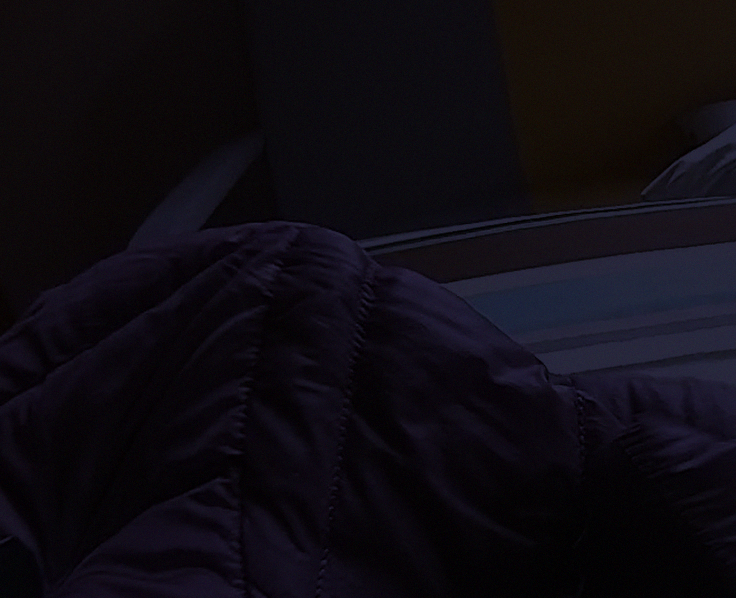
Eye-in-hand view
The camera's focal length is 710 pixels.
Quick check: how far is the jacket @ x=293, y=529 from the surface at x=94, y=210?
~167.5cm.
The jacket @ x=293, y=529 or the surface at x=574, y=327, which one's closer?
The jacket @ x=293, y=529.
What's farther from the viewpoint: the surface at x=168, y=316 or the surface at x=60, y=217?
The surface at x=60, y=217.
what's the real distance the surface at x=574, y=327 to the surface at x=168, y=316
~18.2cm.
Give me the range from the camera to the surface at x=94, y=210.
~163.0cm.
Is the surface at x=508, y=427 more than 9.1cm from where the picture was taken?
Yes.
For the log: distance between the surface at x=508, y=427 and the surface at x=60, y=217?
~175.6cm.
